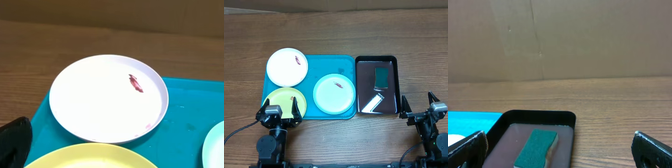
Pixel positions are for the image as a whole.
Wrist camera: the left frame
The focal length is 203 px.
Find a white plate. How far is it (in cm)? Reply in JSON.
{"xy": [109, 98], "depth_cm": 33.9}
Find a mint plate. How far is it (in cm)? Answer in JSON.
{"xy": [216, 146], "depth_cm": 27.3}
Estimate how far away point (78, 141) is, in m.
0.268
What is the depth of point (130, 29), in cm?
62.0
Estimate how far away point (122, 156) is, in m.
0.239
